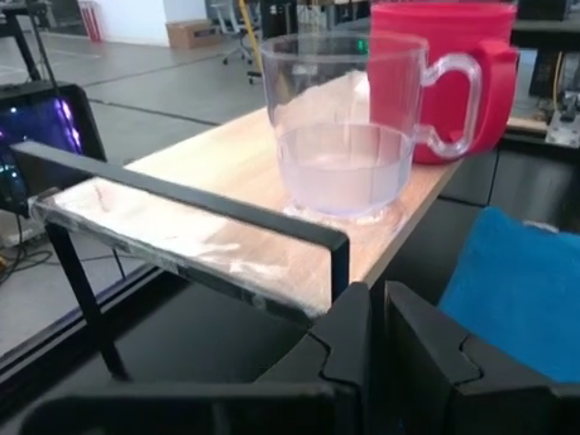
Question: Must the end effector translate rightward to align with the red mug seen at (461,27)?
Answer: Yes.

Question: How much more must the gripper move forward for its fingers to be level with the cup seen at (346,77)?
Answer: 7 centimetres more.

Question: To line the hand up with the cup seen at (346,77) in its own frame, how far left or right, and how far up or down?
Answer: Go 1 centimetre left and 6 centimetres up.

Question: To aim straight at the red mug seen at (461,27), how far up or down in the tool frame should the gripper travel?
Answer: Should be 8 centimetres up.

